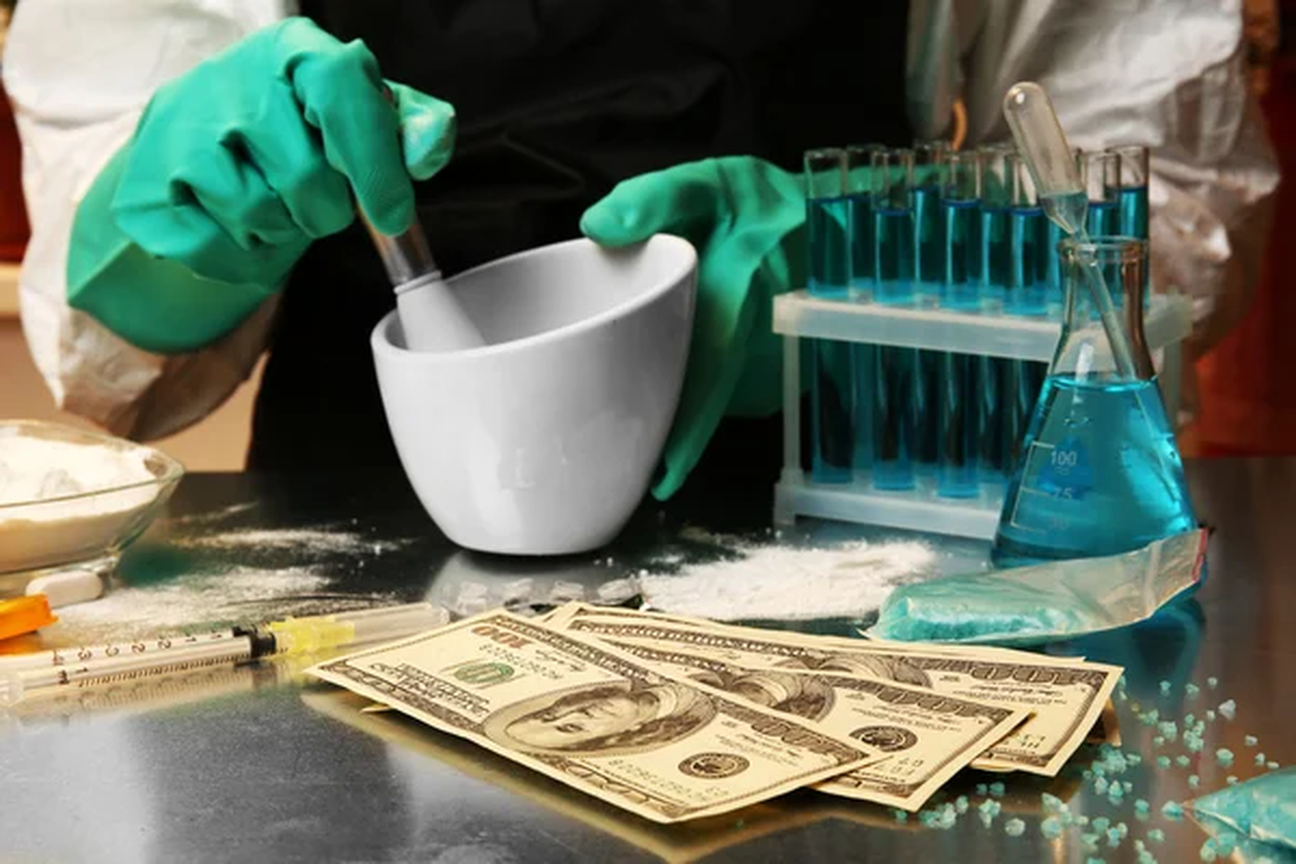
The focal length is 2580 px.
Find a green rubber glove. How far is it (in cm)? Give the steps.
Location: (245, 182)
Edges: (72, 303), (405, 87)
Size in the image = √((405 - 72)² + (303 - 87)²) = 397 px
Real size ≈ 13.0 cm
Distance from the camera = focal length × real size / size in the image = 2580 × 13.0 / 397 = 84.5 cm
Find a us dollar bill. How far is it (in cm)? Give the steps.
Location: (599, 716)
Edges: (314, 668), (880, 759)
Size in the image = √((880 - 314)² + (759 - 668)²) = 573 px
Real size ≈ 14.9 cm
Distance from the camera = focal length × real size / size in the image = 2580 × 14.9 / 573 = 67.1 cm
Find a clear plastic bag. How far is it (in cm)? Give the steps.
Location: (1046, 597)
Edges: (869, 631), (1202, 571)
Size in the image = √((1202 - 869)² + (631 - 571)²) = 338 px
Real size ≈ 9.6 cm
Distance from the camera = focal length × real size / size in the image = 2580 × 9.6 / 338 = 73.3 cm
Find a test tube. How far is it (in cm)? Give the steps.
Location: (957, 297)
Edges: (957, 495), (962, 154)
Size in the image = √((962 - 957)² + (495 - 154)²) = 341 px
Real size ≈ 10.9 cm
Distance from the camera = focal length × real size / size in the image = 2580 × 10.9 / 341 = 82.5 cm
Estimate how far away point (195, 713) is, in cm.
69.5
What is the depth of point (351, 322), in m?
0.992
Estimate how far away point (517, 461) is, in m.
0.790
